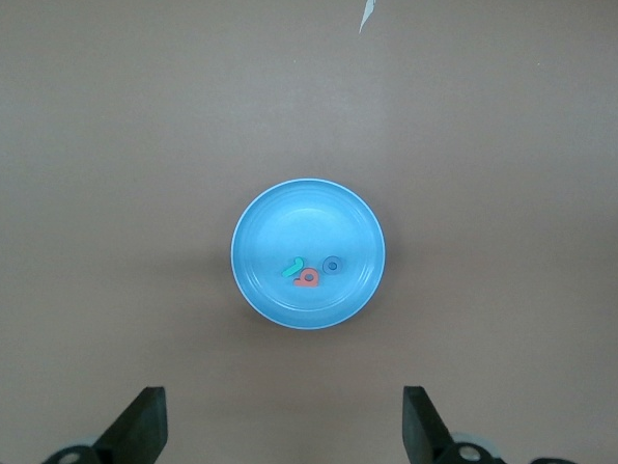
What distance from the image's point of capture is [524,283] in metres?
0.553

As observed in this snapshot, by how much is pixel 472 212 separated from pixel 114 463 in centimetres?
51.4

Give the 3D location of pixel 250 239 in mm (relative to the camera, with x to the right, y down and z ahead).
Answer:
(-76, 10, 521)

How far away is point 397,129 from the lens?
518 mm

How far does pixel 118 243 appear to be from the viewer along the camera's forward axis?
0.527m

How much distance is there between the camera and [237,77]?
50.2 centimetres

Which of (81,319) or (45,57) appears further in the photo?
(81,319)

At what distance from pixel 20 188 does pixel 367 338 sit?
1.632 feet

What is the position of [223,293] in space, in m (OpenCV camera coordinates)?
(-0.115, 0.083, 0.541)

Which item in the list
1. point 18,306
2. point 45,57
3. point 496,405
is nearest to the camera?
point 45,57

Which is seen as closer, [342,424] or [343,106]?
[343,106]

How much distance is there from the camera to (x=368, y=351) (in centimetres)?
55.9

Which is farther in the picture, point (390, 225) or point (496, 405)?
point (496, 405)

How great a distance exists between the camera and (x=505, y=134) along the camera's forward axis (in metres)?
0.523

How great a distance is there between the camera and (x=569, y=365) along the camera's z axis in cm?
57.3

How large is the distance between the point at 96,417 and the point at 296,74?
0.544 meters

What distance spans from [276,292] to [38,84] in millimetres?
391

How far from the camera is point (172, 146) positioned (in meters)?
0.512

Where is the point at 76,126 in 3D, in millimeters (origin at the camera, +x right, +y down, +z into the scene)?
(-291, -132, 504)

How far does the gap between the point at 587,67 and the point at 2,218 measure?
0.777 meters

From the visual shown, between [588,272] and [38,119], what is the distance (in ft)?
2.478

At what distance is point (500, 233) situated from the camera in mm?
542

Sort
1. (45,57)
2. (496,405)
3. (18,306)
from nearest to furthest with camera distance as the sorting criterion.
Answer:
(45,57) → (18,306) → (496,405)
